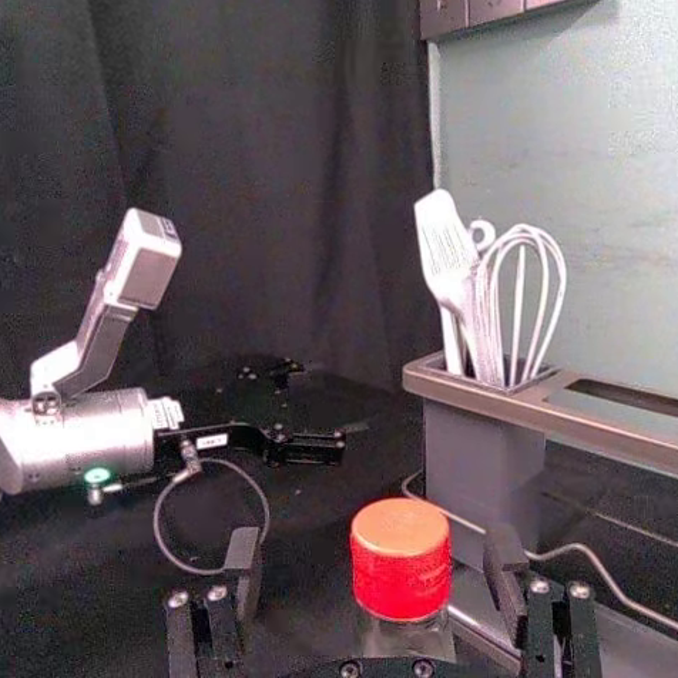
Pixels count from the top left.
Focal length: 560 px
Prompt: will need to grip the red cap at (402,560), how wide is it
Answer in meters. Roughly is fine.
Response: 0.03 meters

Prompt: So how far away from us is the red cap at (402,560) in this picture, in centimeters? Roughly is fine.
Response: 15 centimeters

